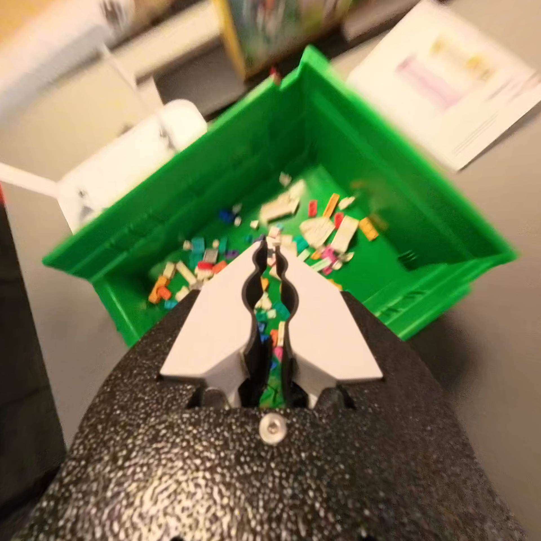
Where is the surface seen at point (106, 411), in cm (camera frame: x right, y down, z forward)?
(-4.0, 3.5, 5.6)

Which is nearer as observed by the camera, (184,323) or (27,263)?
(184,323)

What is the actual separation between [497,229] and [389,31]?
273mm

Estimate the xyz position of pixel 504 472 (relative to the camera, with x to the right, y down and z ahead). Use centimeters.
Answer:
(22.1, 19.0, 21.4)

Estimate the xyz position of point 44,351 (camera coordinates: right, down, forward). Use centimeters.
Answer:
(-29.0, 10.4, 29.1)

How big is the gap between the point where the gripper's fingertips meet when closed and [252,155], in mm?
128

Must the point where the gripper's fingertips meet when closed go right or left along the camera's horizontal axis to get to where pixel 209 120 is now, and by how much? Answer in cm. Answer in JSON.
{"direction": "left", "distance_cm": 8.2}

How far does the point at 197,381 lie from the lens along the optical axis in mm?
63

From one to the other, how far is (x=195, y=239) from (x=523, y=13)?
0.46m

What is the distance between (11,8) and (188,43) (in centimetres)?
26.7

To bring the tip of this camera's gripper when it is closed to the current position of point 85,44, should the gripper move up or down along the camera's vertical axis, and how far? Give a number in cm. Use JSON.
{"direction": "up", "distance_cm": 11.5}

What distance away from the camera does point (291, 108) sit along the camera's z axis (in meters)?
0.21

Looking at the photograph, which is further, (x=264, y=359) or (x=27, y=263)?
(x=27, y=263)

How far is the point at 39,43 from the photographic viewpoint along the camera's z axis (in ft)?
0.41

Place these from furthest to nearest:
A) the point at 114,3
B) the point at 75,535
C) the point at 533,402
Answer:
the point at 533,402 > the point at 114,3 > the point at 75,535

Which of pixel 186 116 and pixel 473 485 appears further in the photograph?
pixel 186 116

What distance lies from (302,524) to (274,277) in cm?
22.6

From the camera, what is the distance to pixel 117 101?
1.061ft

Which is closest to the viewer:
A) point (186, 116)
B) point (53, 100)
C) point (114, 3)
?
point (114, 3)

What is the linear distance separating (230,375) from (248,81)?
0.36m

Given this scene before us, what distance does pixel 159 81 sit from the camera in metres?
0.32

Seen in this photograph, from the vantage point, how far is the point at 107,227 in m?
0.20

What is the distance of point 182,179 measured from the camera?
0.666ft

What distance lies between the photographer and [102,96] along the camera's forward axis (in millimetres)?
328

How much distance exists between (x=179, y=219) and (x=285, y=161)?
0.456 feet

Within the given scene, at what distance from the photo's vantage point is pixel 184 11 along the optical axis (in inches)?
12.86

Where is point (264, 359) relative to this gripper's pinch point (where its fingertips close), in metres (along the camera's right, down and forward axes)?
(-0.007, 0.109, 0.087)
